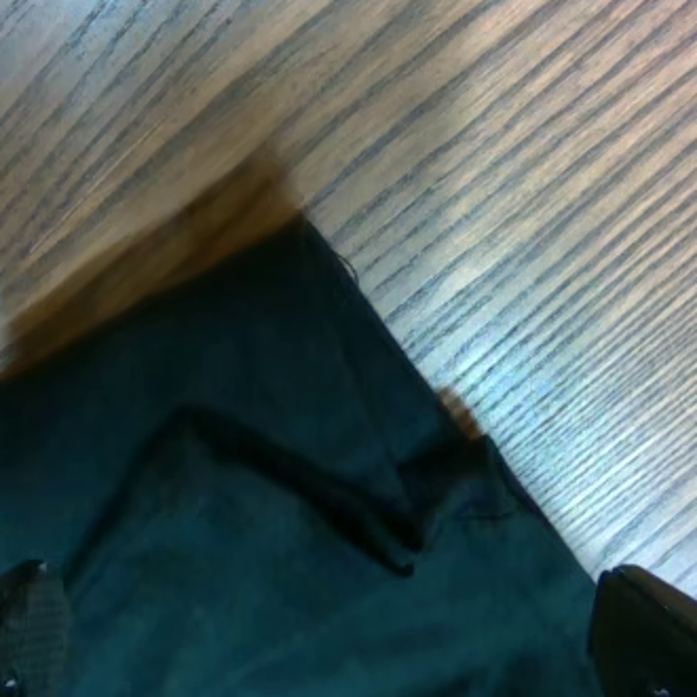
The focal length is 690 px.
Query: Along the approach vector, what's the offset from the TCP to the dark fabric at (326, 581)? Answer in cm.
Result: around 6.5 centimeters
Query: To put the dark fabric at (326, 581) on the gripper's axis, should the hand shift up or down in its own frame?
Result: down
